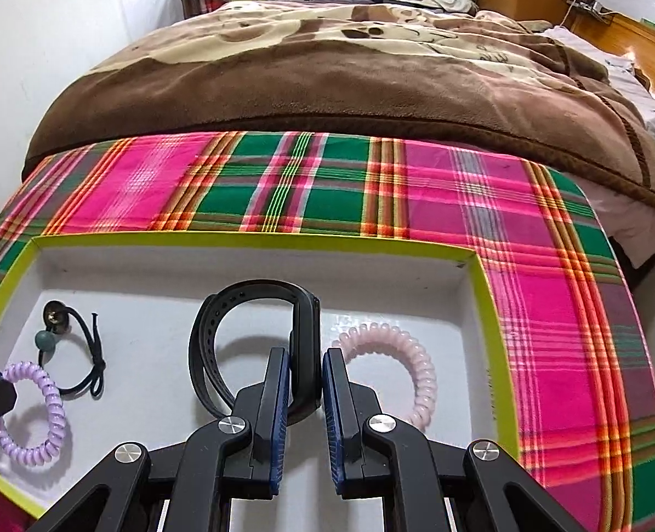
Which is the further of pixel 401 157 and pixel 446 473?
pixel 401 157

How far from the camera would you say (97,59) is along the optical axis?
4.013ft

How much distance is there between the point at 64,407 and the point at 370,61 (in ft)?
2.40

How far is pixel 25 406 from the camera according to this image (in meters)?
0.12

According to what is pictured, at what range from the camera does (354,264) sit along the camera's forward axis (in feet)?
0.54

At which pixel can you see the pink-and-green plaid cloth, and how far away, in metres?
(552, 291), 0.176 metres

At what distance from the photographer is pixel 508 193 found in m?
0.23

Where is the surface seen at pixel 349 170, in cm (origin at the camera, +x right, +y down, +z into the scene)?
(1.7, -7.2, 24.7)

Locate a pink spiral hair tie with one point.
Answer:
(415, 351)

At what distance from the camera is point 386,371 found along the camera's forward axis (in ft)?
0.48

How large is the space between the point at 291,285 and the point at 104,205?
0.666 ft

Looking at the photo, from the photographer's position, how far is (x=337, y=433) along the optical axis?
7.7cm

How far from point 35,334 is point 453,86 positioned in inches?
27.45

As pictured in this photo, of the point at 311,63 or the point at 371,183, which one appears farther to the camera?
the point at 311,63

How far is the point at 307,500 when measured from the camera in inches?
4.35

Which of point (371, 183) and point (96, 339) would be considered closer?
point (96, 339)

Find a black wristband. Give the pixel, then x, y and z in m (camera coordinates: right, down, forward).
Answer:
[212,321], at (-0.049, 0.024, 0.139)

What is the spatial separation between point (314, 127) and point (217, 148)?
0.30 meters

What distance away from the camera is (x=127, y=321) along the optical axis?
162mm

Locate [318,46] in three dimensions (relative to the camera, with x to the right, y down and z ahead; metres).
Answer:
(-0.011, -0.483, 0.629)

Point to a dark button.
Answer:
(55,316)

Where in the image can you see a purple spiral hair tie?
(42, 436)
